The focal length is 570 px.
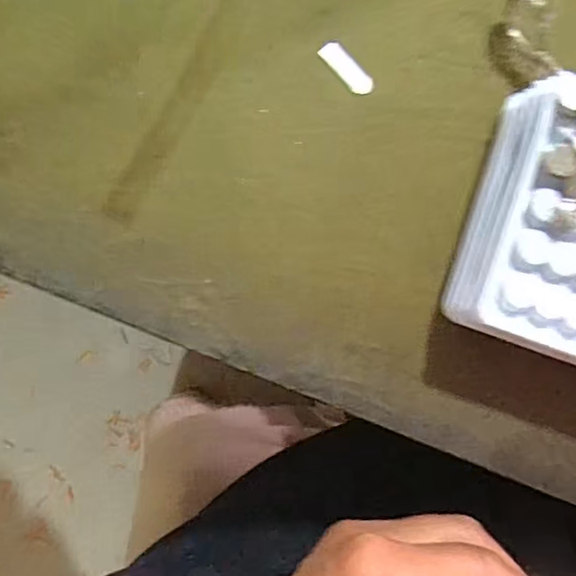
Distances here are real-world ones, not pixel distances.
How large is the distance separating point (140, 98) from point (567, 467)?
0.22 meters

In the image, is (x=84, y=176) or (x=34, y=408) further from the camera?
(x=34, y=408)

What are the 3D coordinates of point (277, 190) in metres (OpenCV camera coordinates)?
(-0.004, -0.037, 0.215)

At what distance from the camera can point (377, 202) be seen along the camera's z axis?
0.726 feet

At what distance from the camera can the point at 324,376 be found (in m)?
0.21

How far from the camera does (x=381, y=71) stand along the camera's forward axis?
0.23 m

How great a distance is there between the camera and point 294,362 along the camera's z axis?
0.21 m

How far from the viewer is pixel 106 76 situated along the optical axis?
21.0 centimetres

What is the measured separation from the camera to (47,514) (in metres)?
0.86

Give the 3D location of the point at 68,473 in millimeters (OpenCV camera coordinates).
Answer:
(-336, 283, 868)

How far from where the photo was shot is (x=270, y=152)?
8.47 inches

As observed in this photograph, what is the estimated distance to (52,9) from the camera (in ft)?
0.68

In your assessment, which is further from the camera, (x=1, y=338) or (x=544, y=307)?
(x=1, y=338)

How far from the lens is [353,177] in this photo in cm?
22.0

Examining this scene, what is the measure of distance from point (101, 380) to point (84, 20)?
0.74 meters

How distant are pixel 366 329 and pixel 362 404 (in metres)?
0.03

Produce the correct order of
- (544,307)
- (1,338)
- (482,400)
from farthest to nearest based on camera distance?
(1,338) → (482,400) → (544,307)

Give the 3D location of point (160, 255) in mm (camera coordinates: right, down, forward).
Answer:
(-47, -12, 208)

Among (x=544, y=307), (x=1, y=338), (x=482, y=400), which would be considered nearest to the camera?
(x=544, y=307)

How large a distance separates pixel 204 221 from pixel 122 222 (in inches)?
1.16

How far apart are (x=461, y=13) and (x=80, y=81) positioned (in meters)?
0.15

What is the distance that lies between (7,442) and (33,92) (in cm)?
80.5
